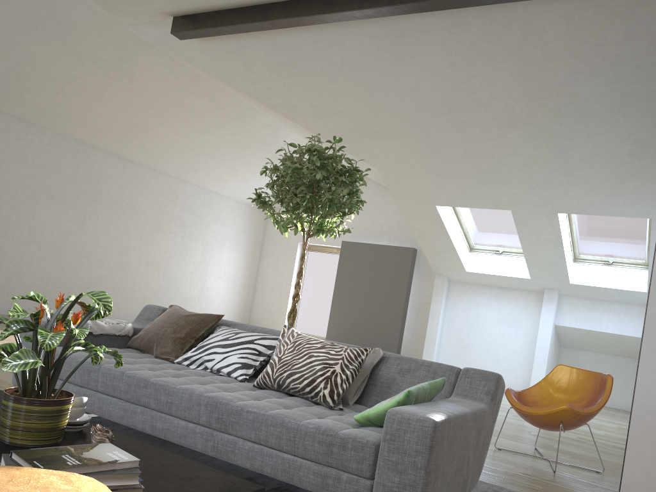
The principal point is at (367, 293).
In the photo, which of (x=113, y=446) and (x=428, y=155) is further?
(x=428, y=155)

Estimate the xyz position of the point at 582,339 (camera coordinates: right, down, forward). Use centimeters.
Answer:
(347, 75, 916)

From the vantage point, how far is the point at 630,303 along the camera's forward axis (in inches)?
335

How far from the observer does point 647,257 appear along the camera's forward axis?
26.0 ft

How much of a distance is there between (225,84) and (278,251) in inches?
235

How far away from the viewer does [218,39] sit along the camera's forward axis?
624 centimetres

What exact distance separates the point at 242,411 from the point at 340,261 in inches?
363

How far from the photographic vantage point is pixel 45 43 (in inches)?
262

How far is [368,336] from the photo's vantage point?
1109 centimetres

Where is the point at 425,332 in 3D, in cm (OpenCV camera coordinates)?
(110, 76, 1089)

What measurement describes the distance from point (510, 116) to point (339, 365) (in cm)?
411

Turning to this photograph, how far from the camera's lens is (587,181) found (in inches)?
251

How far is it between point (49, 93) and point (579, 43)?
6.64 meters

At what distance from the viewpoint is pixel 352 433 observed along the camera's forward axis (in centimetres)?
220

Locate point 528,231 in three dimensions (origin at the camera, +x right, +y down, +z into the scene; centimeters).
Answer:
(218, -83, 766)

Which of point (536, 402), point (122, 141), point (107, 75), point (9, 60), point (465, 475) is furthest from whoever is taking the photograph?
point (122, 141)

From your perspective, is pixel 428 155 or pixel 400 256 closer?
pixel 428 155

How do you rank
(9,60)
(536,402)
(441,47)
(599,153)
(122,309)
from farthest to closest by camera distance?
(122,309) > (9,60) > (599,153) > (441,47) > (536,402)

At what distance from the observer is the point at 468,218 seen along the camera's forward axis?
8.60 meters

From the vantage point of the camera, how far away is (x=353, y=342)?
36.8ft

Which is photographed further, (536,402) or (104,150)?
(104,150)

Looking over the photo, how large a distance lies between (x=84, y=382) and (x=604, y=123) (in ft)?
16.5

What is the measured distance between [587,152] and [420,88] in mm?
1870
